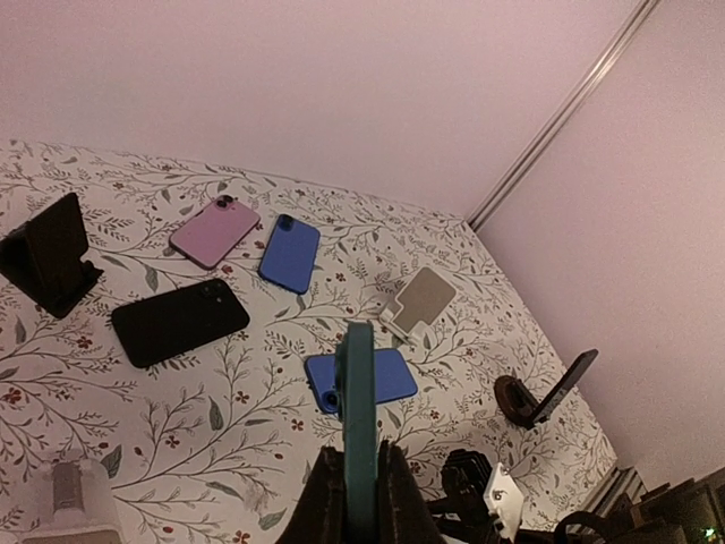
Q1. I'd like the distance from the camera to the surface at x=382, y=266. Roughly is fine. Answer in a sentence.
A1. The range from the camera to the surface at x=382, y=266 is 0.64m.

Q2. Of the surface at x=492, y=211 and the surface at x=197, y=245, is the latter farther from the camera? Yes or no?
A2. No.

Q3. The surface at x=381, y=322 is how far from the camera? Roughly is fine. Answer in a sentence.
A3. In this image, the depth of the surface at x=381, y=322 is roughly 0.54m.

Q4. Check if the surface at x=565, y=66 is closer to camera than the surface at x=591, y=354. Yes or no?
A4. No.

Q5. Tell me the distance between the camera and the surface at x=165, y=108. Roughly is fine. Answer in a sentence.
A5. The distance from the camera to the surface at x=165, y=108 comes out to 0.49m.

